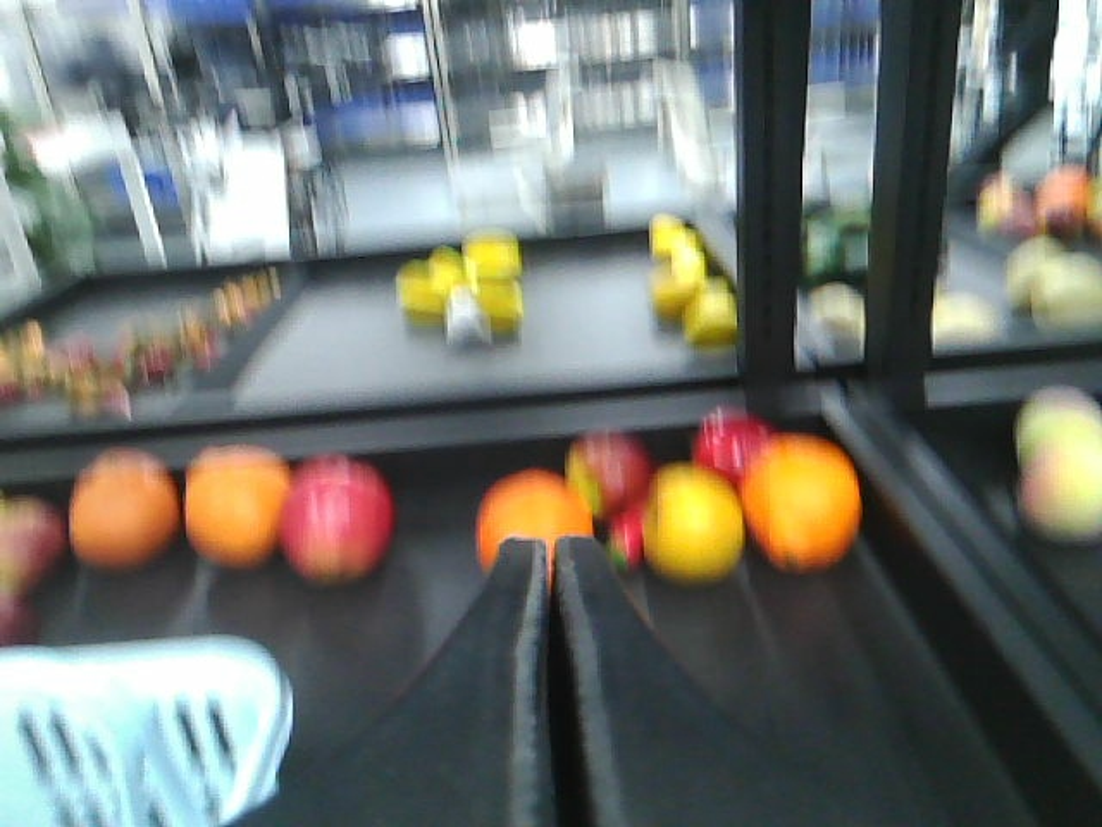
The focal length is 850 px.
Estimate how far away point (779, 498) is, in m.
0.674
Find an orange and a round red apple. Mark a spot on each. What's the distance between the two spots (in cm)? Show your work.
Orange: at (238, 483), depth ≈ 75.2 cm
Round red apple: at (338, 512), depth ≈ 70.8 cm
Gap in the image plane ≈ 10.0 cm
Depth gap = 75.2 − 70.8 = 4.4 cm
Distance = √(gap in the image plane² + depth gap²) = √(10.0² + 4.4²) = 10.9 cm
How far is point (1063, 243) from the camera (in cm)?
136.5
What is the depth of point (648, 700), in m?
0.077
